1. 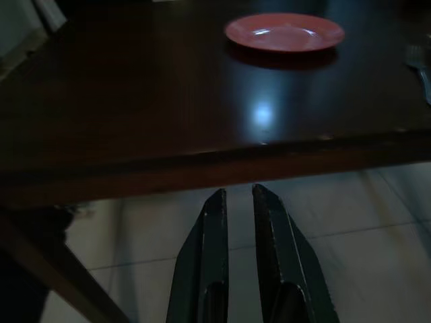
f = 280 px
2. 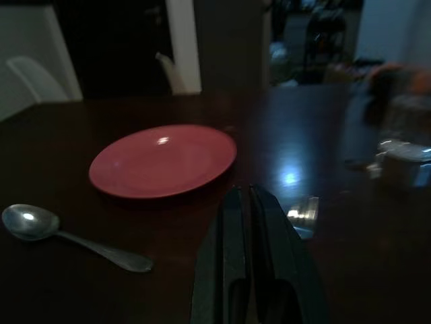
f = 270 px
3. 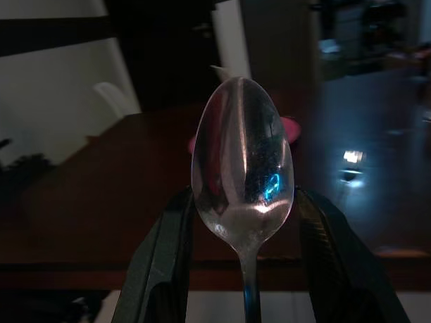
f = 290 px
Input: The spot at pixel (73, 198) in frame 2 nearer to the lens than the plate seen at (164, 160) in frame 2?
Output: yep
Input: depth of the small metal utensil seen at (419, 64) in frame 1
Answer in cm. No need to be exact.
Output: 37
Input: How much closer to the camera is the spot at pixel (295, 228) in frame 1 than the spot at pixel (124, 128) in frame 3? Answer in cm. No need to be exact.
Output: 86
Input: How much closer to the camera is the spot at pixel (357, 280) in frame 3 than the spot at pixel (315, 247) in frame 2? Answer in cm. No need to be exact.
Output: 17
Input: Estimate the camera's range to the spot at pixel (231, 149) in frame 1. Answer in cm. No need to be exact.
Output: 28
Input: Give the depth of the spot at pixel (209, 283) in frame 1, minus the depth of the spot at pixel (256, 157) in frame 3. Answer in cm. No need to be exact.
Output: -5
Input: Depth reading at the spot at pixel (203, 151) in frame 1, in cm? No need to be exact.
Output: 28
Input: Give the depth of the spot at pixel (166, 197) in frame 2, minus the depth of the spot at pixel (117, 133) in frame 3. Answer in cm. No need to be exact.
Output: -62
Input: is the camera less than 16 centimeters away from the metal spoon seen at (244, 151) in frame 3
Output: yep
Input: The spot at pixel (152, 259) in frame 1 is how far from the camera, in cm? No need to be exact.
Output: 90
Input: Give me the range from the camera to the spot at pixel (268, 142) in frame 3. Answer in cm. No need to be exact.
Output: 12
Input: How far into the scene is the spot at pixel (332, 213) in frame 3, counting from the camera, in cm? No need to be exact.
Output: 9
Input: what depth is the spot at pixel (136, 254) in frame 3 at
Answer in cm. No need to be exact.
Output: 8
